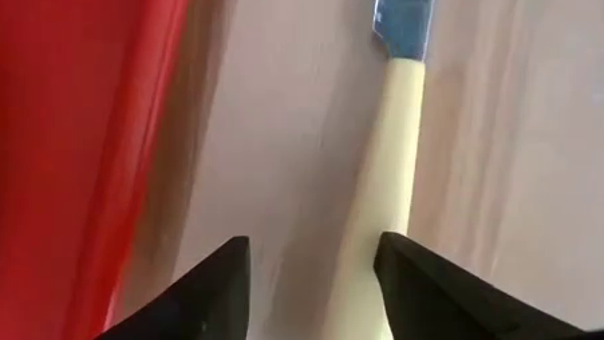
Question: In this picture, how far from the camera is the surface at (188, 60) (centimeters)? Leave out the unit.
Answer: 11.5

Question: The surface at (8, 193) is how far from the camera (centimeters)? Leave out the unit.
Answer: 11.4

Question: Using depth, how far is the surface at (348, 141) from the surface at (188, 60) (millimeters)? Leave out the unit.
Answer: 48

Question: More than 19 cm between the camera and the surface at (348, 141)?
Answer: nope

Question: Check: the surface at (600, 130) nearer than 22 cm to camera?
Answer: yep

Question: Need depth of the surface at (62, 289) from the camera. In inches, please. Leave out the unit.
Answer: 4.4

